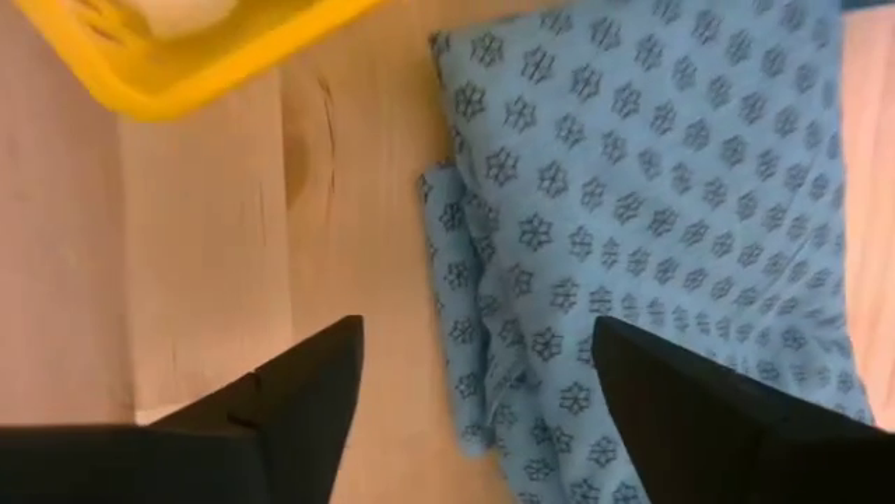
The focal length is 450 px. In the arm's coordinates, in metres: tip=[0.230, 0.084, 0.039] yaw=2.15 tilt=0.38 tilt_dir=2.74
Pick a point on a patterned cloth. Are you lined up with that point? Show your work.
Patterned cloth: at (635, 200)
Going straight down, the gripper lands at: (422, 283)
Error right in the picture ≈ 0.062 m
Error up in the picture ≈ 0.030 m
Picture right, in the arm's axes = (cos(yaw), sin(yaw)) = (cos(2.15), sin(2.15)) = (-0.547, 0.837)
Picture up, in the arm's axes = (-sin(yaw), cos(yaw)) = (-0.837, -0.547)
Move = error right · picture right + error up · picture up = 0.062 · (-0.547, 0.837) + 0.030 · (-0.837, -0.547) = (-0.059, 0.035) m
Target = tip + move = (0.230, 0.084) + (-0.059, 0.035) = (0.171, 0.119) m
Distance to move = √((-0.059)² + 0.035²) = 0.069 m
Lined up (within 0.02 m)? 0.069 ≥ 0.02, so no
